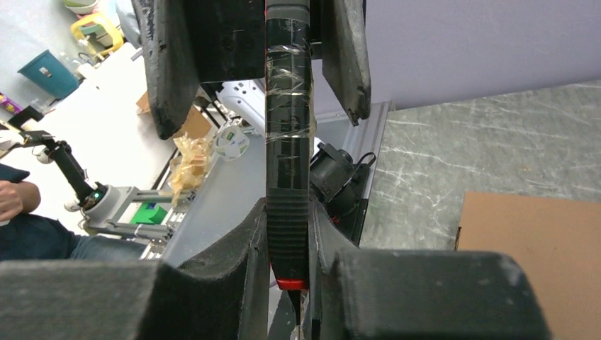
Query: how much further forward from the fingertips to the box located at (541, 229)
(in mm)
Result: Approx. 97 millimeters
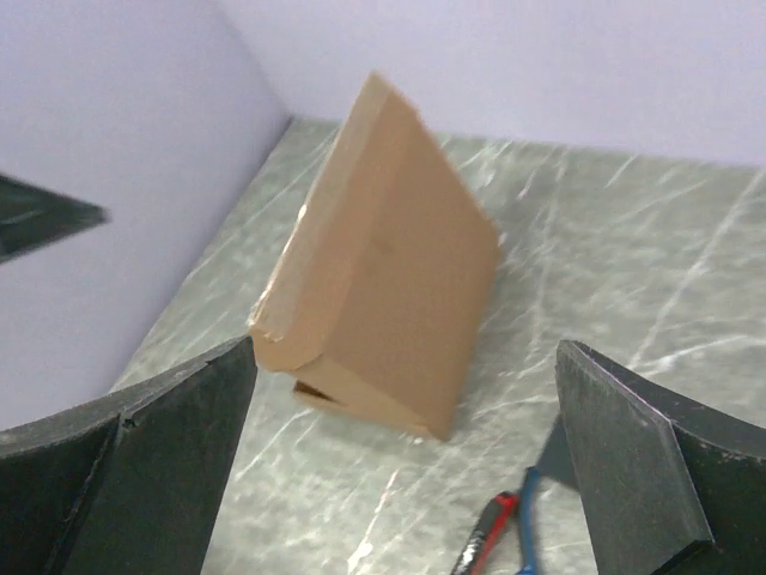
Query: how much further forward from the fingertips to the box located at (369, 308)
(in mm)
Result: Approx. 193 millimeters
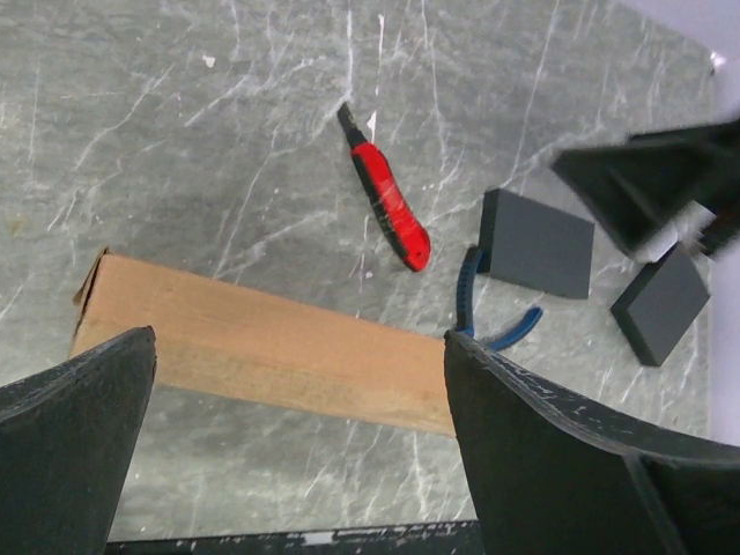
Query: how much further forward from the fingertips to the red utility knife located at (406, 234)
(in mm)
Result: Approx. 282 millimeters
